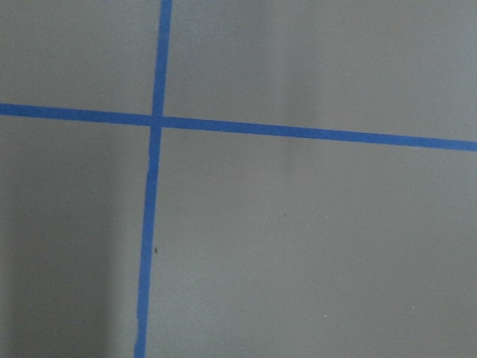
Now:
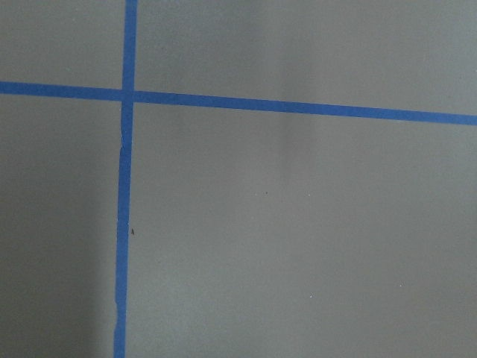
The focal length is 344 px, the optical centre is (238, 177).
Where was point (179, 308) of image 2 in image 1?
[197, 325]
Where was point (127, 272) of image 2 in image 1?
[149, 288]
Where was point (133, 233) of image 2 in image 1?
[156, 251]
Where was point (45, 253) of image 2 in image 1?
[73, 268]
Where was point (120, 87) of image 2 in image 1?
[150, 113]
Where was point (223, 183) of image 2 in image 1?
[243, 205]
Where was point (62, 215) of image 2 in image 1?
[90, 232]
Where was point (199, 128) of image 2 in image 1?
[222, 153]
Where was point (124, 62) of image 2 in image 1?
[154, 89]
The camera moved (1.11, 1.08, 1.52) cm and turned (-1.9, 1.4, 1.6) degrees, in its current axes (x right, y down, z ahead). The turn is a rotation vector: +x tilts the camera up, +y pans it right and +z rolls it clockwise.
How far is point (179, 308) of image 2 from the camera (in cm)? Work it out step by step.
Match in image 1: (197, 325)
Lens distortion: small
Without the rotation = (197, 325) rotated by (1.9, -1.4, -1.6) degrees = (193, 313)
Parallax in x = 193 - 179 = 14 px
Pixels from centre = 193 - 238 = -45 px
Depth = (focal length * move right - pixels from centre * move ahead) / parallax = (344 * 1.11 - (-45) * 1.52) / 14 = (381.84 - (-68.4)) / 14 = 450.24 / 14 = 32.2 cm
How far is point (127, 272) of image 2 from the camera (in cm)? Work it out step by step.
Match in image 1: (149, 288)
Lens distortion: small
Without the rotation = (149, 288) rotated by (1.9, -1.4, -1.6) degrees = (144, 279)
Parallax in x = 144 - 127 = 17 px
Pixels from centre = 144 - 238 = -94 px
Depth = (focal length * move right - pixels from centre * move ahead) / parallax = (344 * 1.11 - (-94) * 1.52) / 17 = (381.84 - (-142.88)) / 17 = 524.72 / 17 = 30.9 cm
